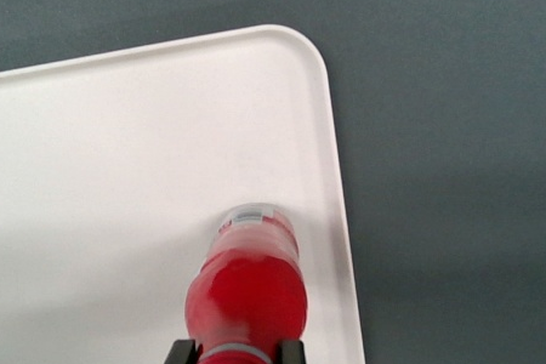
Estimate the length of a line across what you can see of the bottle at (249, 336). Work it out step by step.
True size ~ 4.0 cm
Edge pixels: (190, 335), (298, 337)
Apparent size = sqrt((298 - 190)**2 + (337 - 335)**2) = 108 px
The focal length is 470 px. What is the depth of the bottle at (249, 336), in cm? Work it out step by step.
Distance from the camera = focal length * true size / apparent size = 470 * 4.0 / 108 = 17.4 cm
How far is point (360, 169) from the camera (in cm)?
30.9
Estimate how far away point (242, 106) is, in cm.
29.8
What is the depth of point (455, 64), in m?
0.295
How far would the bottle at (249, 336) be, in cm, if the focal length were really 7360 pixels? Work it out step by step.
Distance from the camera = focal length * true size / apparent size = 7360 * 4.0 / 108 = 272.6 cm
